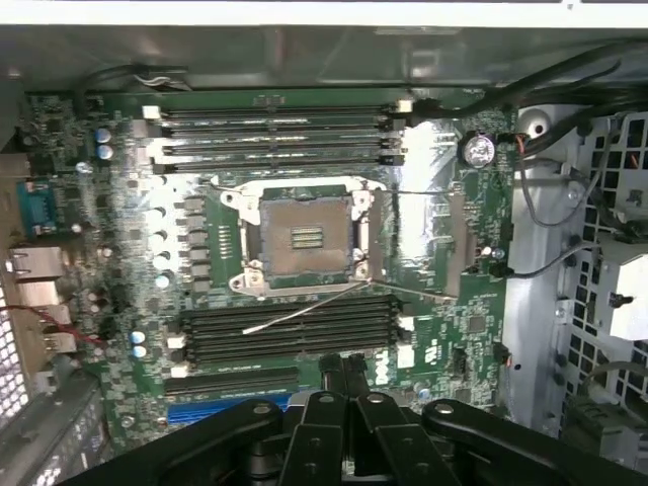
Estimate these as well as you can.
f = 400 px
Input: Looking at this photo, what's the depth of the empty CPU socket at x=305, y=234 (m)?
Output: 0.254 m.
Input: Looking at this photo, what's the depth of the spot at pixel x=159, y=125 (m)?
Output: 0.227 m.
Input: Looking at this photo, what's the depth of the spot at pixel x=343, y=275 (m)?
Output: 0.264 m.
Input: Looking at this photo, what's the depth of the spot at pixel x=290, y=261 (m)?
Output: 0.257 m.
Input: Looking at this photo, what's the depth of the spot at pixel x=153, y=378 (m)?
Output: 0.264 m.
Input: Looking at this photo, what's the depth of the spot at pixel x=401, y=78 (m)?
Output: 0.218 m.
